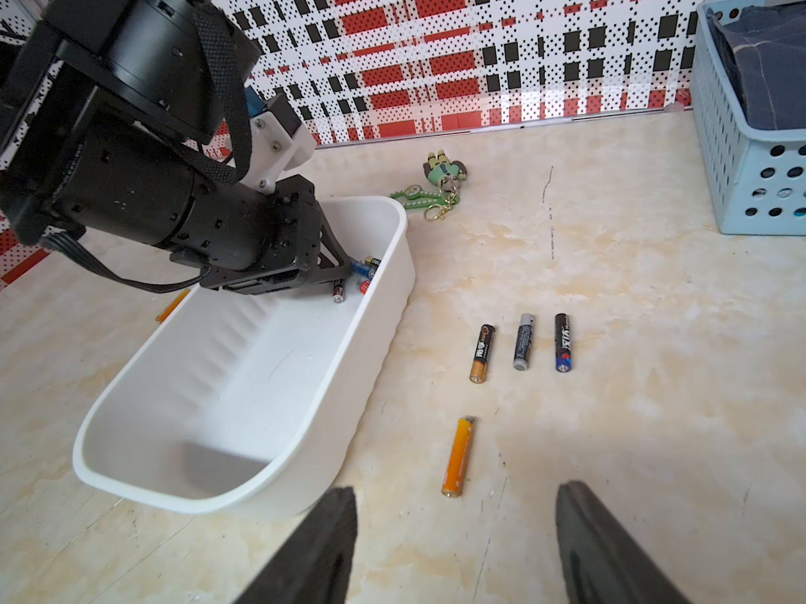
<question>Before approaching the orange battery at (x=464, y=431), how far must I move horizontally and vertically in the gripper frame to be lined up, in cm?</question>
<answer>Right: 0.7 cm, then down: 8.1 cm.</answer>
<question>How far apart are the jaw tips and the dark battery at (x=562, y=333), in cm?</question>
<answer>Roughly 18.6 cm.</answer>
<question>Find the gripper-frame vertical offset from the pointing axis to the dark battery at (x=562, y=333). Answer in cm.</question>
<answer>Down: 4.5 cm.</answer>
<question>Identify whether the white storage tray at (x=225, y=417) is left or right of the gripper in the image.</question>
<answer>Left.</answer>
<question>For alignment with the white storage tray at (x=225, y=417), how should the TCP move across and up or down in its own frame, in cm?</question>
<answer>Left: 18.0 cm, then down: 11.3 cm.</answer>
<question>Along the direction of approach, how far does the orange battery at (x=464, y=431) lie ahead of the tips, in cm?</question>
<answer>Roughly 11.1 cm.</answer>
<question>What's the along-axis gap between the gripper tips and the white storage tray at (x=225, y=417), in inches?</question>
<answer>Roughly 6.1 in.</answer>
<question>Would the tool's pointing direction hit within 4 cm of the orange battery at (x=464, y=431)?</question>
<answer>Nope.</answer>
